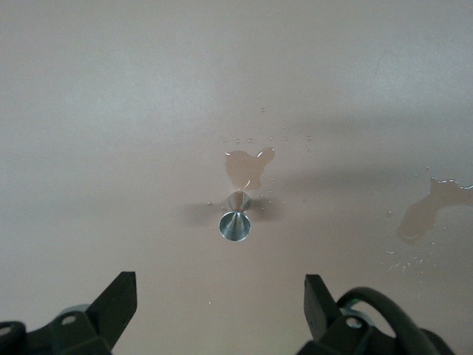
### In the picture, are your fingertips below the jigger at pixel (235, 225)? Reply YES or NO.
YES.

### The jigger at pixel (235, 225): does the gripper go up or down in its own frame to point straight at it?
Shift down.

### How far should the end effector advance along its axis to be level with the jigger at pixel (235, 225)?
Estimated 0.273 m.

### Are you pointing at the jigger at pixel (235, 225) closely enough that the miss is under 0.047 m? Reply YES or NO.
YES

